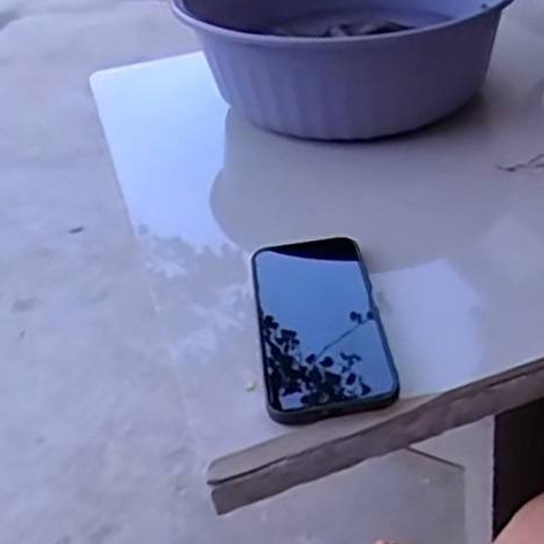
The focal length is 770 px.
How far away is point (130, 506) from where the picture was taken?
1.197 metres

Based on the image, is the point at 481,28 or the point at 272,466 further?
the point at 481,28

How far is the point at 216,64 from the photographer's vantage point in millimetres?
696

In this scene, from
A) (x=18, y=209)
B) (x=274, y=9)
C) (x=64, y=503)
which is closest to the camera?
(x=274, y=9)

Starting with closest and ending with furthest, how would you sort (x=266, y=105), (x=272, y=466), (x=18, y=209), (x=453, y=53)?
(x=272, y=466) < (x=453, y=53) < (x=266, y=105) < (x=18, y=209)

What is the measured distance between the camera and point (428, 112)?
66.6 cm

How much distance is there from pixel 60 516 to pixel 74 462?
0.097m

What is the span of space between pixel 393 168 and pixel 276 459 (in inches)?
12.69

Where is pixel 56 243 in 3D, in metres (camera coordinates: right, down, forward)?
(-0.483, -0.068, 1.832)

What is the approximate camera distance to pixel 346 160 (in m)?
0.687

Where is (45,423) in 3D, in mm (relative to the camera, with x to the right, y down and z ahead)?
(-382, 258, 1392)

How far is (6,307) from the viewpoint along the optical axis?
1.685 m

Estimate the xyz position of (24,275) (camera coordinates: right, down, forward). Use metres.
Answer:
(-0.528, 0.005, 1.753)

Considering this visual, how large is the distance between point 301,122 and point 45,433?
0.895m

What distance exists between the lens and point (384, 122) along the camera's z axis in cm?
67.0

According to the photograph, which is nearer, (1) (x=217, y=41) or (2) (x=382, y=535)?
(1) (x=217, y=41)

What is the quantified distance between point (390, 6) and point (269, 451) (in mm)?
598

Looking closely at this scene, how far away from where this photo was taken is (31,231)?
1863 millimetres

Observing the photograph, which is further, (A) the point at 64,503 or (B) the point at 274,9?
(A) the point at 64,503

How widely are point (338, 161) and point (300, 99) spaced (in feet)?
0.222

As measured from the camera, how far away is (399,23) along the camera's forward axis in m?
0.846

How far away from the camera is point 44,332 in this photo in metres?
1.628

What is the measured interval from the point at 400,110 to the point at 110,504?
81.7 cm
